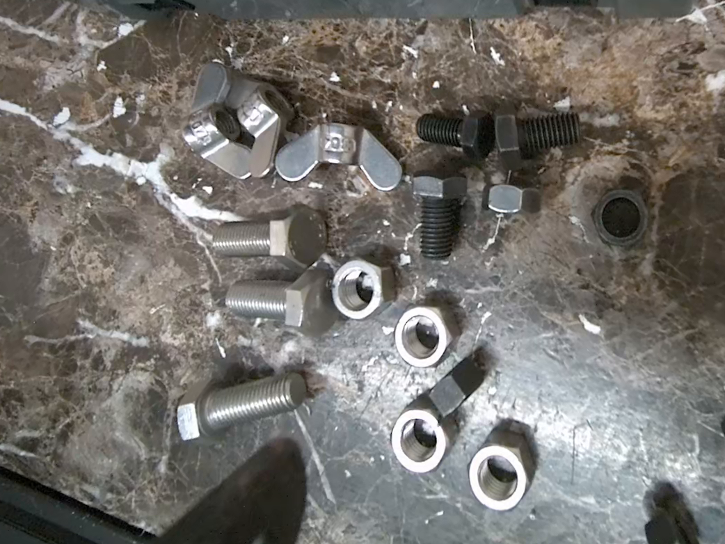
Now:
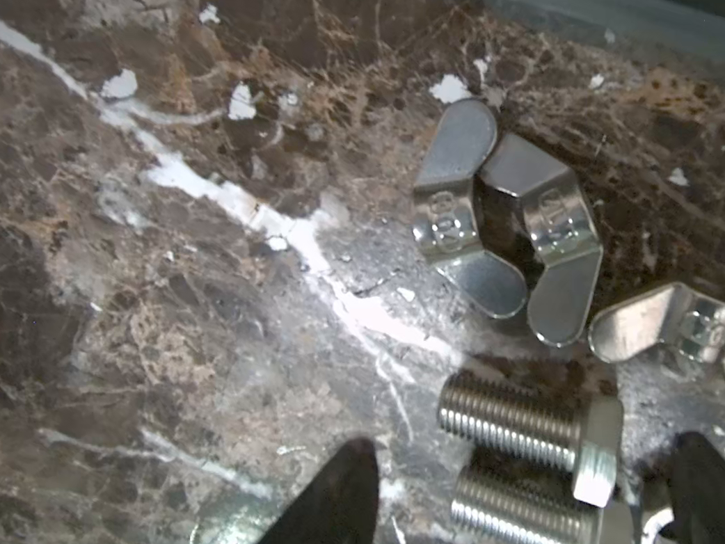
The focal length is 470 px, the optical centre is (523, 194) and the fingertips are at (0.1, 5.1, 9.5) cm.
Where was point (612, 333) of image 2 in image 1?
[291, 163]
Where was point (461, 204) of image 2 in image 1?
[205, 116]
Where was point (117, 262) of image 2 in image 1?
[63, 217]
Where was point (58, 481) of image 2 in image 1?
[35, 370]
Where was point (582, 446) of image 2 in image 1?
[269, 226]
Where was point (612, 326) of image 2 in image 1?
[290, 159]
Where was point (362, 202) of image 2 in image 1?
[180, 143]
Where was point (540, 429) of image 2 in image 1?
[260, 232]
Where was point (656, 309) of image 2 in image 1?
[313, 141]
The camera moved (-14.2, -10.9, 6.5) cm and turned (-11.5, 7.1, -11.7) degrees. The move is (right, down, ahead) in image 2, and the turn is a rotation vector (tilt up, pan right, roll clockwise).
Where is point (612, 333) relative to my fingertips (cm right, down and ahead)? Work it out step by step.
Match in image 1: (291, 163)
Lens distortion: small
Corrected for the turn = (291, 163) rotated by (11.5, -7.1, 11.7) degrees = (223, 1)
Shift in x = 223 - 612 = -389 px
Pixels from centre = 223 - 523 = -300 px
Depth = (focal length * move right - pixels from centre * move ahead) / shift = (470 * (-14.2) - (-300) * 6.5) / (-389) = (-6674 - (-1950)) / (-389) = -4724 / (-389) = 12.1 cm
Right of the camera ~ 2.3 cm
Down from the camera ~ 3.3 cm
Offset = (right, down, depth) - fingertips = (2.3, 3.3, 12.1) - (0.1, 5.1, 9.5) = (2.2, -1.8, 2.6) cm
Between the fingers? no
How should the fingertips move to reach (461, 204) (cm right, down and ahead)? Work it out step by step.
Match in image 1: (205, 116)
Lens distortion: small
Corrected for the turn = (205, 116) rotated by (11.5, -7.1, 11.7) degrees = (121, -82)
Shift in x = 121 - 461 = -340 px
Pixels from centre = 121 - 523 = -402 px
Depth = (focal length * move right - pixels from centre * move ahead) / shift = (470 * (-14.2) - (-402) * 6.5) / (-340) = (-6674 - (-2613)) / (-340) = -4061 / (-340) = 11.9 cm
Right of the camera = (x - centre x) * depth / focal length = (461 - 523) * 11.9 / 470 = -1.6 cm
Down from the camera = (y - centre y) * depth / focal length = (204 - 194) * 11.9 / 470 = 0.3 cm
Offset = (right, down, depth) - fingertips = (-1.6, 0.3, 11.9) - (0.1, 5.1, 9.5) = (-1.7, -4.8, 2.4) cm
Between the fingers? no
